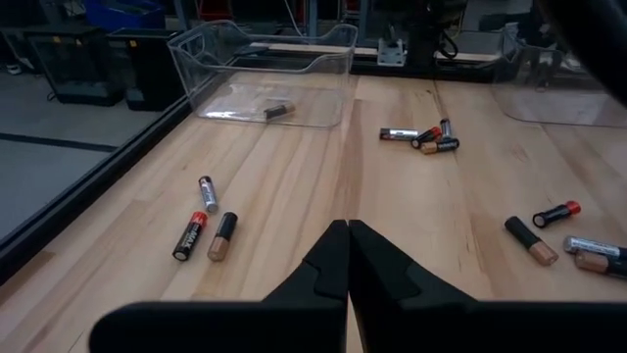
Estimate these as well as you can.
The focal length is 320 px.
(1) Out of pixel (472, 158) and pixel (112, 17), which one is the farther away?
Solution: Pixel (112, 17).
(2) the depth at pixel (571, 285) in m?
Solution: Roughly 0.250 m.
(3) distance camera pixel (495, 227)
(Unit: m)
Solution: Roughly 0.301 m.
